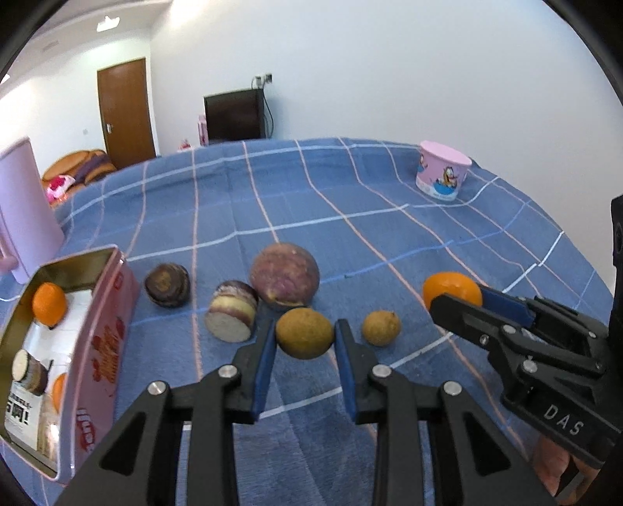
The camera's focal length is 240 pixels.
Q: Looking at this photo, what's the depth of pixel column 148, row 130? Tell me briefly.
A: 115.0 inches from the camera.
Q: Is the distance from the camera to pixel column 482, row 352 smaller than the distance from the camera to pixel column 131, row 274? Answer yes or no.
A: yes
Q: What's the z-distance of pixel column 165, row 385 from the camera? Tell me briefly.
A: Around 2.6 inches.
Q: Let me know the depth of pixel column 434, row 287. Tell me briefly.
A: It's about 4.8 inches away.
